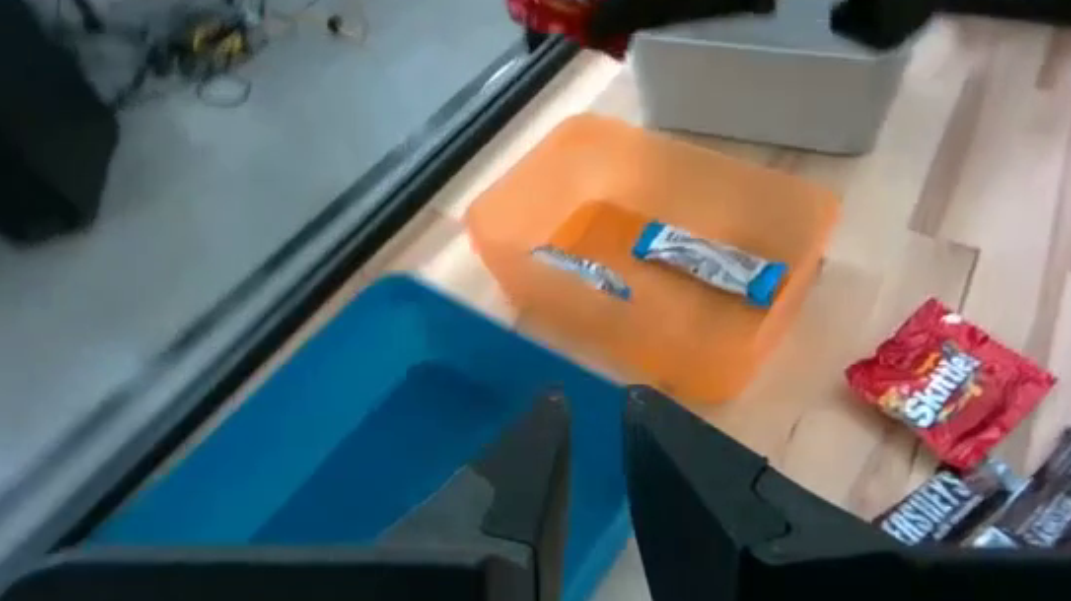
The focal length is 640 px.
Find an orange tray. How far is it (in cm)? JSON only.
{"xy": [608, 176], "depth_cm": 44.7}
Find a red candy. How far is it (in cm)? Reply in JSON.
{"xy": [941, 379], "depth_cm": 32.0}
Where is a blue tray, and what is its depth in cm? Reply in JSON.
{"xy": [403, 389], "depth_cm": 38.3}
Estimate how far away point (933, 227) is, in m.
0.400
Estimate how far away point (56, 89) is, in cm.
205.2
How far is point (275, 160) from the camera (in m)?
2.093
